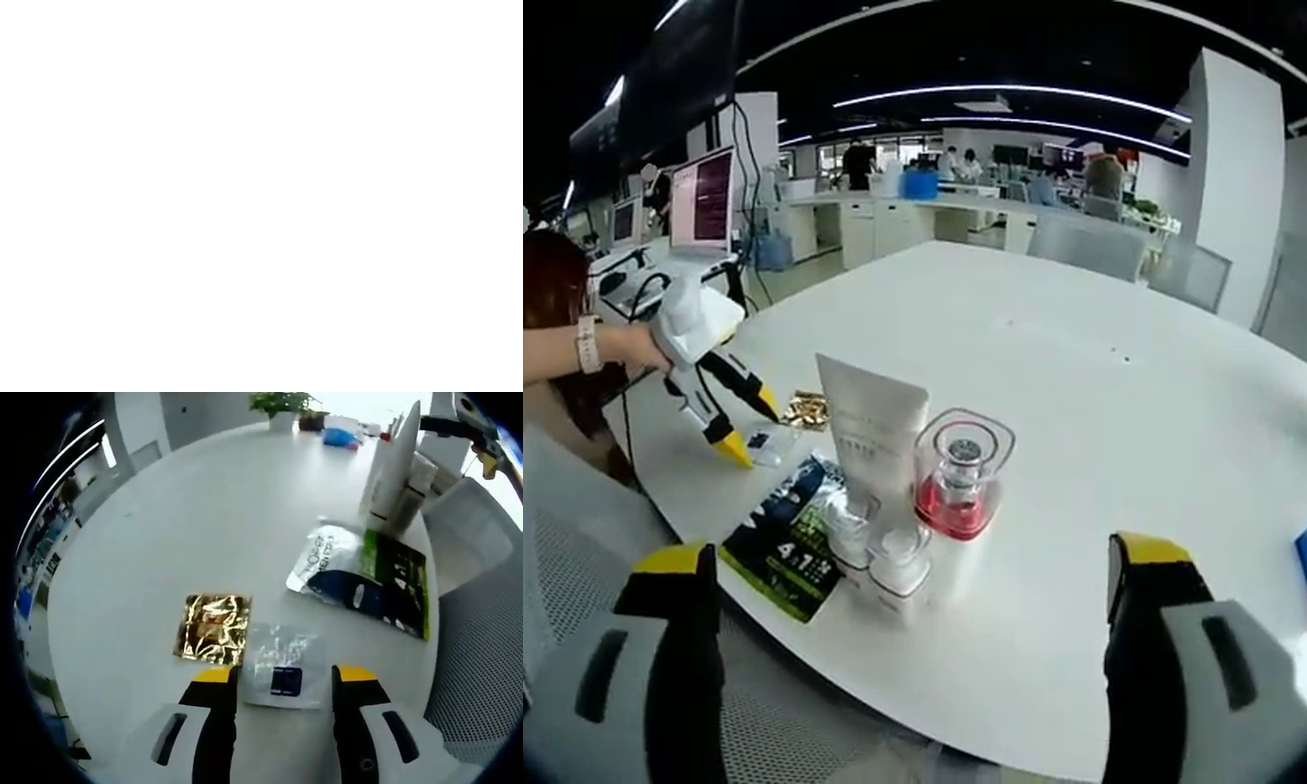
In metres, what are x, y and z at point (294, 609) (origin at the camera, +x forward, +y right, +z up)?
(0.145, 0.013, -0.013)

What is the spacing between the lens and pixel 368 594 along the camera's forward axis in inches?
5.79

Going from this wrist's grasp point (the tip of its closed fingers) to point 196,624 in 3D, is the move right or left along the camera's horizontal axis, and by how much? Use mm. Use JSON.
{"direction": "left", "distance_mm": 70}

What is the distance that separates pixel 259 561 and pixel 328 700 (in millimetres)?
140

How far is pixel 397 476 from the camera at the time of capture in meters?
0.11

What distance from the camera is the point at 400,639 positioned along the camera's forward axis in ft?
0.42

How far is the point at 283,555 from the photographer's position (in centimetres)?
17.3

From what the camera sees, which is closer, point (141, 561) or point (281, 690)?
point (281, 690)

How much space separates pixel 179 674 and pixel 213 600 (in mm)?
74

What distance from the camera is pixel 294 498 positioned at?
0.23 meters

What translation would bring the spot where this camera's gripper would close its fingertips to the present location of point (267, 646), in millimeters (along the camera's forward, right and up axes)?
(6, -6, 8)

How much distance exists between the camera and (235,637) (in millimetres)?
134

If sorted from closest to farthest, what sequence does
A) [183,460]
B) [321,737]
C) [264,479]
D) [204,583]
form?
[321,737] < [204,583] < [264,479] < [183,460]

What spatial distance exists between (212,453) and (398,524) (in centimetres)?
59.9

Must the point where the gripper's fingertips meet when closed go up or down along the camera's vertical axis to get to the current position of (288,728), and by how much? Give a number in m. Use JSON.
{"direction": "down", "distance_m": 0.049}

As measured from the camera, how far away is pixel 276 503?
0.22 m

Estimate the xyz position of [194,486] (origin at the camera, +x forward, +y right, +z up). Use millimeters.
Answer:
(272, -169, 216)

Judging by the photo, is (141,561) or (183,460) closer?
(141,561)

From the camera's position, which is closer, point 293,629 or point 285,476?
point 293,629

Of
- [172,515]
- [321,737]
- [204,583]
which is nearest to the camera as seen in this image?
[321,737]

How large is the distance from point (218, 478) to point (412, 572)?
365mm

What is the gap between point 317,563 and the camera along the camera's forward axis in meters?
0.17

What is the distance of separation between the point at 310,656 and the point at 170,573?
0.17 m

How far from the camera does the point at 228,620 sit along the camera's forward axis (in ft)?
0.46

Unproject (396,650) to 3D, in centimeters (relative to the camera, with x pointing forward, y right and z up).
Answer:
(12.2, 10.6, -5.1)

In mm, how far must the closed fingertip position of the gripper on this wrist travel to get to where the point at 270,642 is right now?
15

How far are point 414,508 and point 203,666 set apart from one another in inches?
10.39
